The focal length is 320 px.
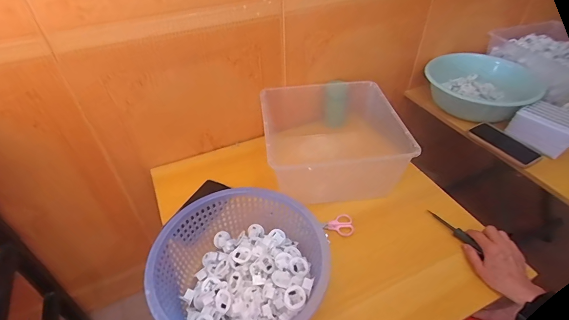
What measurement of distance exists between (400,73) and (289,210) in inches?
27.98

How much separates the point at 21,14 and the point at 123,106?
8.65 inches

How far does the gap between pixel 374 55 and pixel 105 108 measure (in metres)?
0.774

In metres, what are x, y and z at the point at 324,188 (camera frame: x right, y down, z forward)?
(0.085, 0.060, 0.684)

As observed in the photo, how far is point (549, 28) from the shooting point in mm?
992

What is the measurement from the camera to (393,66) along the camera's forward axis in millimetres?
1041

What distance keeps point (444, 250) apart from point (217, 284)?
0.429 meters

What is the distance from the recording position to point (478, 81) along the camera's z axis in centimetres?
101.3

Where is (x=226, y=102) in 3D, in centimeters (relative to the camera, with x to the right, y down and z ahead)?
(-14.1, -13.8, 77.8)

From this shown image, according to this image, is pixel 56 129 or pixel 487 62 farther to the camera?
pixel 487 62

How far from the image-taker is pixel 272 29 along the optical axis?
0.719m

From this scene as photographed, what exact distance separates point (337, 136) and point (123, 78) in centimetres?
54.0

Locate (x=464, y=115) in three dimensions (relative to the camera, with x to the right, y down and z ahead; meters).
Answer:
(0.499, -0.124, 0.892)

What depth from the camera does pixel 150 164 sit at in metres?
0.804

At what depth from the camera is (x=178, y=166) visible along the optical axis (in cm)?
79.9

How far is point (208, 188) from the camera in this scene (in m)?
0.734

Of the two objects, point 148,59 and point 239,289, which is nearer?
point 239,289

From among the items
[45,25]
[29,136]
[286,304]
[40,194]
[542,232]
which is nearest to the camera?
[286,304]

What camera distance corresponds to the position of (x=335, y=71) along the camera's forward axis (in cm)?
109.7

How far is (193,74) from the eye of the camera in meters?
0.701

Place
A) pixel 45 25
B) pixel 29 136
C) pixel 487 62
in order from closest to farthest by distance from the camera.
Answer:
pixel 45 25, pixel 29 136, pixel 487 62

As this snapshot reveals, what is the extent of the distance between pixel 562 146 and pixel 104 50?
1033 mm
